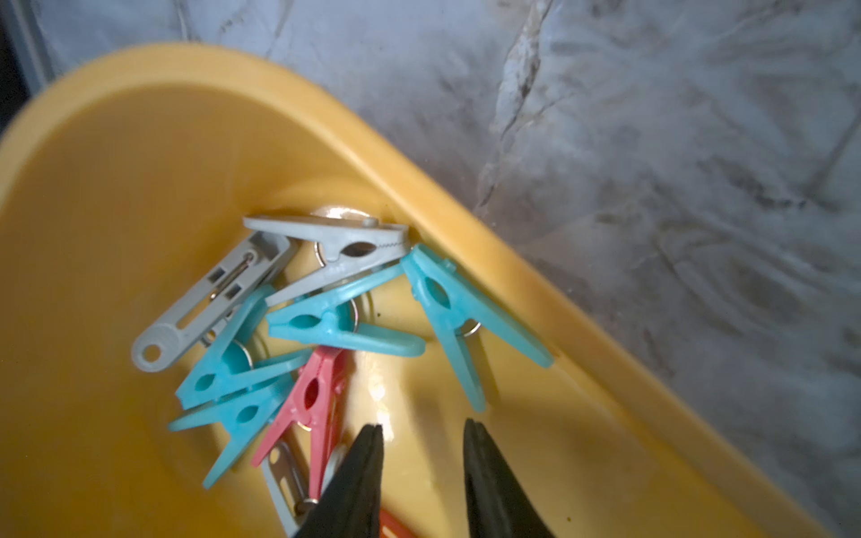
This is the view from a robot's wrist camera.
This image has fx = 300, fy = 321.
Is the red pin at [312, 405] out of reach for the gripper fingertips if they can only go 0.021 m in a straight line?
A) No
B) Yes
B)
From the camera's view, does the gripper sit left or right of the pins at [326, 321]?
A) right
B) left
A)
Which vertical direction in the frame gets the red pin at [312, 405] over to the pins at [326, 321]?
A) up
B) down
A)
